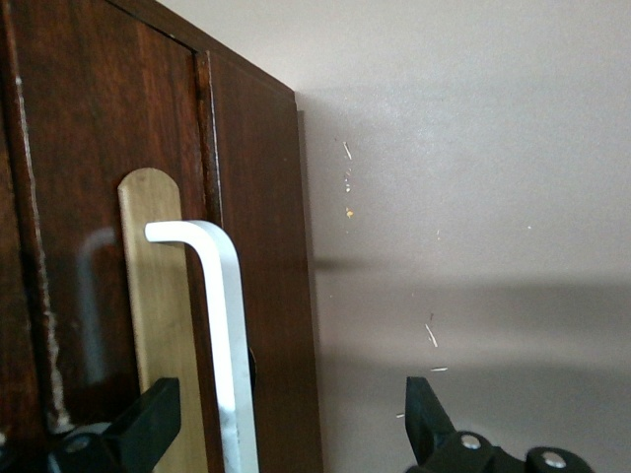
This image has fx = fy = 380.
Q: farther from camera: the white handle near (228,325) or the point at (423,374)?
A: The point at (423,374).
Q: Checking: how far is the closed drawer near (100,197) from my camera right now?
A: 0.126m.
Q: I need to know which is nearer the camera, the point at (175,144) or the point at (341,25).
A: The point at (175,144).
